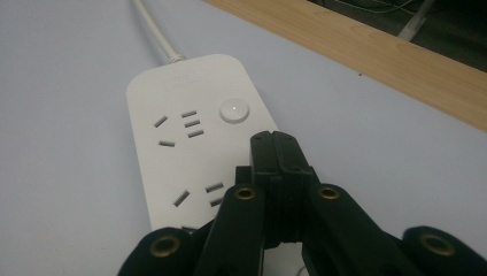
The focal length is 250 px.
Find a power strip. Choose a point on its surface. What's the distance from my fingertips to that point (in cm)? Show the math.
Where the fingertips would meet: at (262, 152), depth ~ 11.2 cm
Power strip: at (195, 143), depth ~ 11.9 cm
Forward = object depth - fingertip depth = 11.9 - 11.2 = 0.7 cm
Right of the fingertips ~ -3.1 cm
Down from the fingertips ~ -0.4 cm
Distance = sqrt(forward**2 + right**2 + down**2) = sqrt(0.7**2 + (-3.1)**2 + (-0.4)**2) = 3.2 cm
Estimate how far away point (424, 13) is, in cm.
126.4
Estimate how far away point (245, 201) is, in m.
0.07
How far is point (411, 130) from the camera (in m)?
0.17
